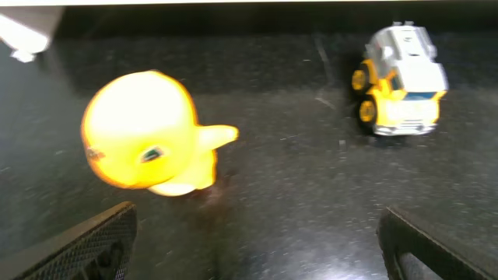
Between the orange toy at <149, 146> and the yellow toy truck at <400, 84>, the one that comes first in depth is the orange toy.
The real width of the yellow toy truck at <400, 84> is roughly 9 centimetres.
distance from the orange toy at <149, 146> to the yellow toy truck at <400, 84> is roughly 23 centimetres
